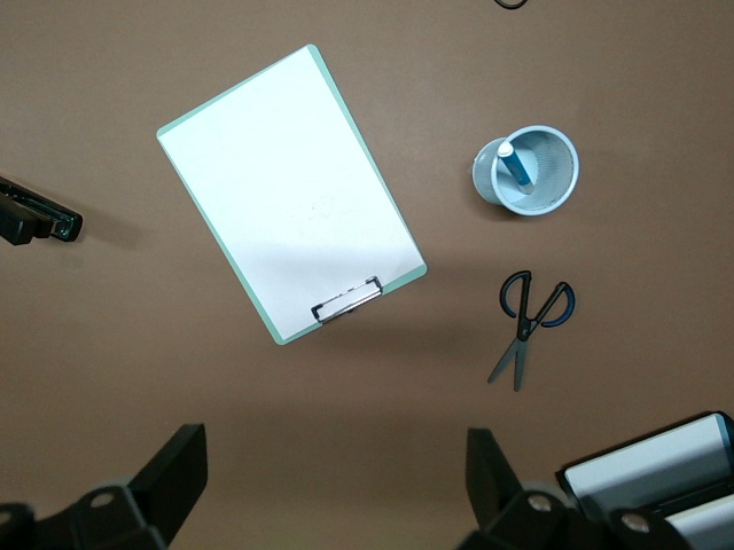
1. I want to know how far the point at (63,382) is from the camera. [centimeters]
Around 60.4 centimeters
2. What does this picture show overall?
It shows a brown surface seen from above with a clipboard holding white paper, a pair of scissors, a pen cup with a marker in it, a black stapler-like object and other partly visible items, with dark gripper fingers at the bottom edge.
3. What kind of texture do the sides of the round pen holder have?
A fine mesh
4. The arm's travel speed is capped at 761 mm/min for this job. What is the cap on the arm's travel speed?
The arm's travel speed is capped at 761 mm/min.
